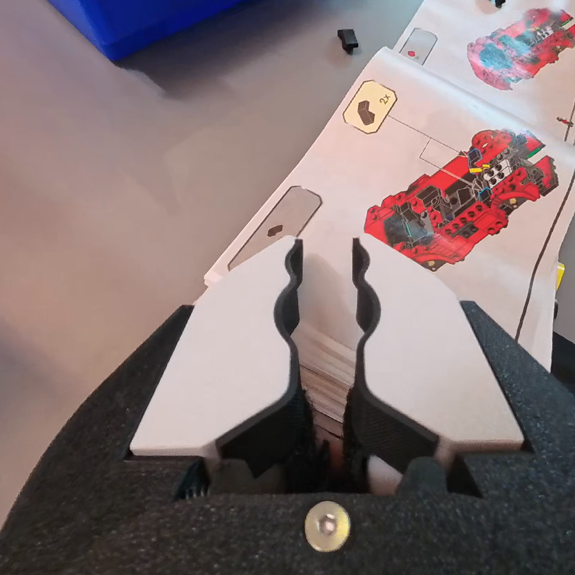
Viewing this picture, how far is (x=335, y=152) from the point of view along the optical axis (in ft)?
0.590

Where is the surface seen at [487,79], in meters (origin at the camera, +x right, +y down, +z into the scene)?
(0.129, -0.133, 0.219)

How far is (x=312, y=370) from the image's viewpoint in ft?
0.486

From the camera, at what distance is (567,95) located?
0.722ft

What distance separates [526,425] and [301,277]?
8.0 centimetres

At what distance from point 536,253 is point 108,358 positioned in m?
0.189

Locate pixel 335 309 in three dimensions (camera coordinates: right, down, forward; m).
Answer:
(0.021, 0.008, 0.153)

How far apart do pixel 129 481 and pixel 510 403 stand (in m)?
0.066

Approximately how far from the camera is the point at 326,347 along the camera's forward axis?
149 mm

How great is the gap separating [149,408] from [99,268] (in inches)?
4.50

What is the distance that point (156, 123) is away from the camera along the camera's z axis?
0.196m

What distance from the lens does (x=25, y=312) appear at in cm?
16.3

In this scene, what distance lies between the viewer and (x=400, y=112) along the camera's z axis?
18.1 cm

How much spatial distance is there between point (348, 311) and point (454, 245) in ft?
0.195

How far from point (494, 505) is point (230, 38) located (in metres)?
0.251

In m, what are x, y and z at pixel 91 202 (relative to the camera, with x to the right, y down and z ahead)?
(-0.087, -0.040, 0.180)

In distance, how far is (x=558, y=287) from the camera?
6.92 inches

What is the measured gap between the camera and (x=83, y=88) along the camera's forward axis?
7.88 inches
